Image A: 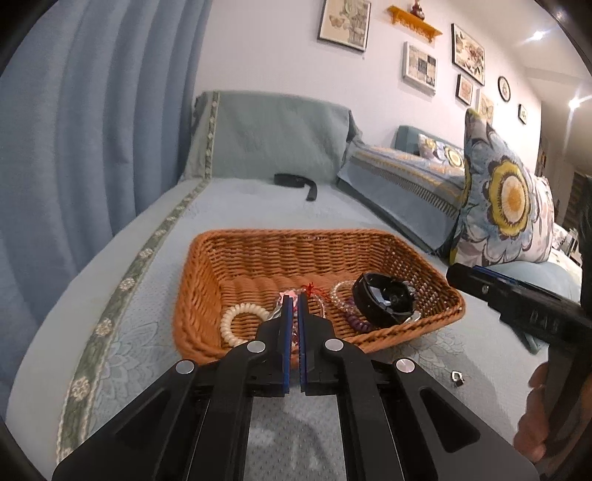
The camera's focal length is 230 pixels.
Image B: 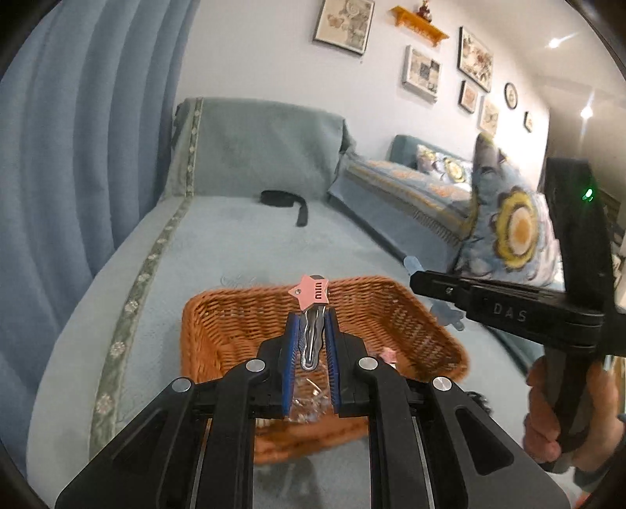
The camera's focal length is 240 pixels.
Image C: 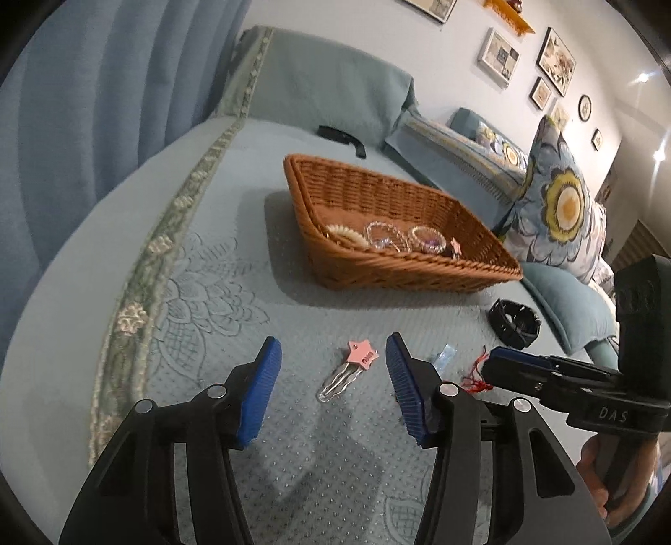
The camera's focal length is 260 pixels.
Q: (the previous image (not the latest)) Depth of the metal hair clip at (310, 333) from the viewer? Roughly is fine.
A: 0.12 m
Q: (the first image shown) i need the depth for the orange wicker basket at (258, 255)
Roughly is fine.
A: 0.29 m
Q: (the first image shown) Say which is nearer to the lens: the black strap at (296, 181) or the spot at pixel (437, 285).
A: The spot at pixel (437, 285)
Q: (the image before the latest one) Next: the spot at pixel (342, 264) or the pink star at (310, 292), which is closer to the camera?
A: The pink star at (310, 292)
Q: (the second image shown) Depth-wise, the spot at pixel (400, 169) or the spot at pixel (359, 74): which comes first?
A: The spot at pixel (400, 169)
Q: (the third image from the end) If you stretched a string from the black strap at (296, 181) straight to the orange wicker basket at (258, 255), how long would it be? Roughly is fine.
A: 0.72 m
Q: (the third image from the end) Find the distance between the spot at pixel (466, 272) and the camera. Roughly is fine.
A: 0.13 m
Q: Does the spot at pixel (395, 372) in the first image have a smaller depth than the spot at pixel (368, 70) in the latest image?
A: Yes
